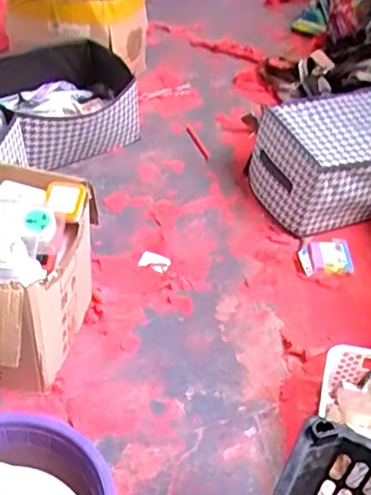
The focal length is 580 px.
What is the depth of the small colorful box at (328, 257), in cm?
124.5
